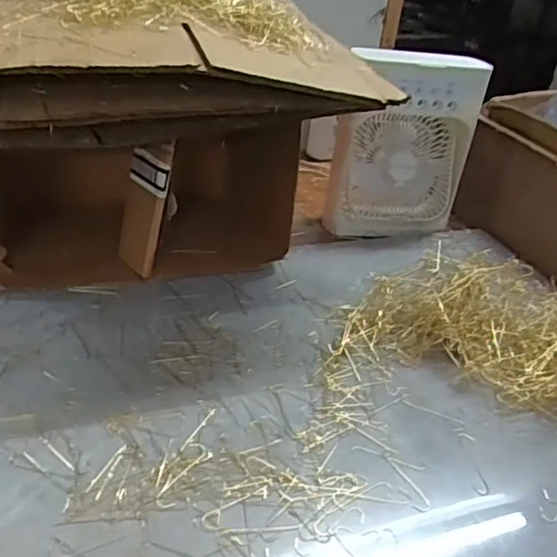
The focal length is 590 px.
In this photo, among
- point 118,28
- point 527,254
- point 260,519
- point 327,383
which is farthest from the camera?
point 527,254

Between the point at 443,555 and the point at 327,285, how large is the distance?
43.0 centimetres

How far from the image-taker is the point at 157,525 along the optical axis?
0.43m

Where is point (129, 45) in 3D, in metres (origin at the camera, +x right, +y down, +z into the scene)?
(-0.121, -0.189, 0.478)

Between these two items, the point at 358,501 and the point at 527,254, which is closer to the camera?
the point at 358,501

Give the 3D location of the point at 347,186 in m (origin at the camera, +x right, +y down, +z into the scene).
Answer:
(0.101, -0.135, 0.862)

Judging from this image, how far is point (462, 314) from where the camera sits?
24.96 inches

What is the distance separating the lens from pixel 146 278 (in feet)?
2.27

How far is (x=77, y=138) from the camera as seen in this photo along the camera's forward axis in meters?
0.51

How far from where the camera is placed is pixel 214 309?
66.2cm

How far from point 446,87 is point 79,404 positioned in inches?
23.90

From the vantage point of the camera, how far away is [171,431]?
1.661ft

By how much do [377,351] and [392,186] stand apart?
1.126 ft

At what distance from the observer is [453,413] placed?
0.57 metres

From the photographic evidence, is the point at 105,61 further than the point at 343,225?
No

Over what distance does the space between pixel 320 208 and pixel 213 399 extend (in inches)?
19.03

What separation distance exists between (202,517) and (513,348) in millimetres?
367

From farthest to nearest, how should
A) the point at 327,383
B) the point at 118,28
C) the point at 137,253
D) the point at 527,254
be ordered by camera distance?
the point at 527,254 → the point at 137,253 → the point at 327,383 → the point at 118,28

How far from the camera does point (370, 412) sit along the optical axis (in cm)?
55.3

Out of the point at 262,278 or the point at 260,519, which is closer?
the point at 260,519

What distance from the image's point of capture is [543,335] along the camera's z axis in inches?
24.74

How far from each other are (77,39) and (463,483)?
0.49 meters

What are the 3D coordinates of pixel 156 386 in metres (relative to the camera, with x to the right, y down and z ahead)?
(-0.115, 0.101, 0.554)
